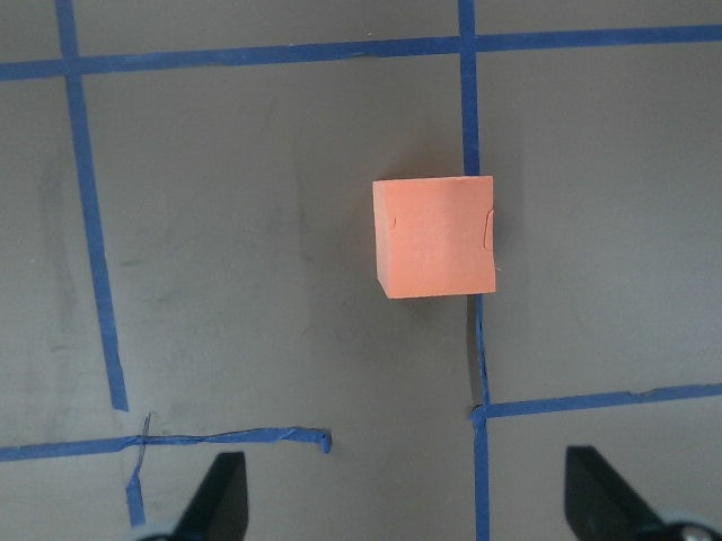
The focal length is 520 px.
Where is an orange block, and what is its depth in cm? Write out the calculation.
Position in the image: (434, 222)
Opposite edges: (432, 178), (438, 294)
Span in pixels = √((438 − 432)² + (294 − 178)²) = 116 px
True span ≈ 6.1 cm
Depth = focal length × true span / span in pixels = 520 × 6.1 / 116 = 27.3 cm
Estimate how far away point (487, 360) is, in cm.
35.1
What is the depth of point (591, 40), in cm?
31.9
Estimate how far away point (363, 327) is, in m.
0.342
